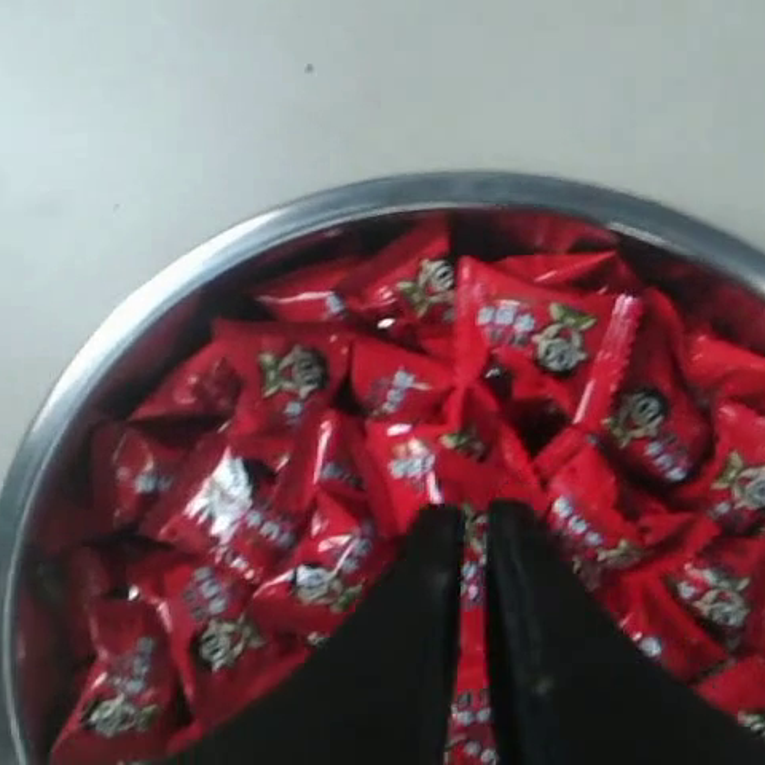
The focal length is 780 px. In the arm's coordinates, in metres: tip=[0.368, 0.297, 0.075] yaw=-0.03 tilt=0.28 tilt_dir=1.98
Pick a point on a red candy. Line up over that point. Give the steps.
Red candy: at (123, 721)
Going straight down, the gripper lands at: (508, 454)
Error right in the image ≈ -0.092 m
Error up in the image ≈ -0.069 m
Image right, in the arm's axes = (cos(yaw), sin(yaw)) = (cos(-0.03), sin(-0.03)) = (1.000, -0.030)
Image up, in the arm's axes = (-sin(yaw), cos(yaw)) = (0.030, 1.000)
Move = error right × image right + error up × image up = -0.092 × (1.000, -0.030) + (-0.069) × (0.030, 1.000) = (-0.094, -0.066) m
Target = tip + move = (0.368, 0.297) + (-0.094, -0.066) = (0.274, 0.231) m
Length of the move = √((-0.094)² + (-0.066)²) = 0.115 m
Already lined up (within 0.02 m)? 0.115 ≥ 0.02, so no
